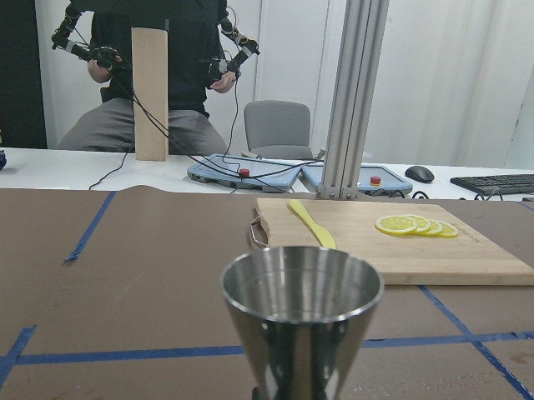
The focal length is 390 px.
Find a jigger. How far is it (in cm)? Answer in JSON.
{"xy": [301, 303], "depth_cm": 14.5}
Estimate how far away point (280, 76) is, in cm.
250.0
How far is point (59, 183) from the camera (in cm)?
98.3
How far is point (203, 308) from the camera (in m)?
0.38
